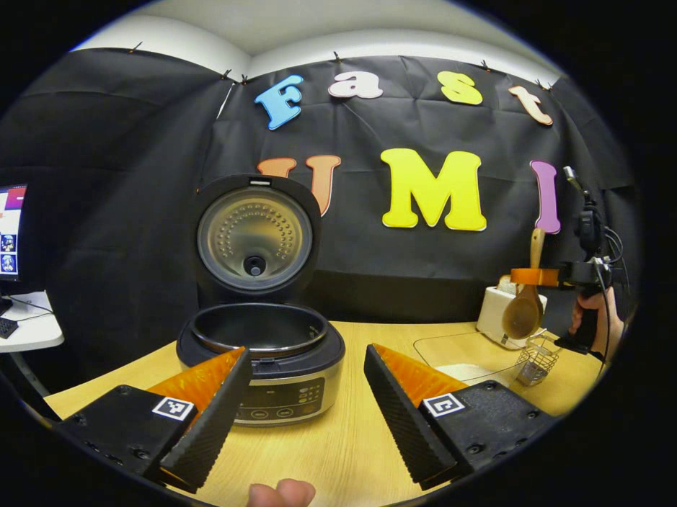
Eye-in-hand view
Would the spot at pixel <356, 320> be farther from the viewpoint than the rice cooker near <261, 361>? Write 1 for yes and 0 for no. 1
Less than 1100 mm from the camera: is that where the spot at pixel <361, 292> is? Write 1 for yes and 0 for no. 1
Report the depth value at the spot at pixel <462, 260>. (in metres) About 0.604 m.
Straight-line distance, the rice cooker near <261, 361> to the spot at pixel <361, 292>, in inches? About 20.1 in.
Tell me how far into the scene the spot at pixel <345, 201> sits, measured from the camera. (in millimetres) About 695 mm.
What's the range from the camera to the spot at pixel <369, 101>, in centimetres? About 66.3 cm.
